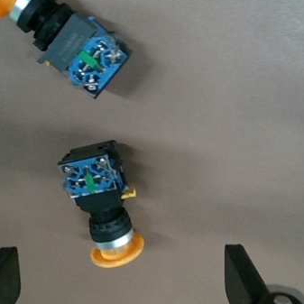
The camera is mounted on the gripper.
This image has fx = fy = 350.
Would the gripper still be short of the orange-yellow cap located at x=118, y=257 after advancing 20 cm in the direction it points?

No

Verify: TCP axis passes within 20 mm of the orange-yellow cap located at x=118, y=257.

No

